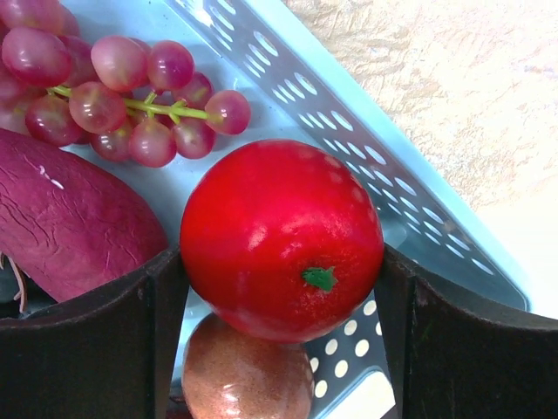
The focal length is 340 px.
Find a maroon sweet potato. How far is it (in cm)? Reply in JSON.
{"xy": [78, 230], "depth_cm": 11.5}
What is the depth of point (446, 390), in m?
0.081
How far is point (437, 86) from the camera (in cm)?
16.9
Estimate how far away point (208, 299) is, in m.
0.117
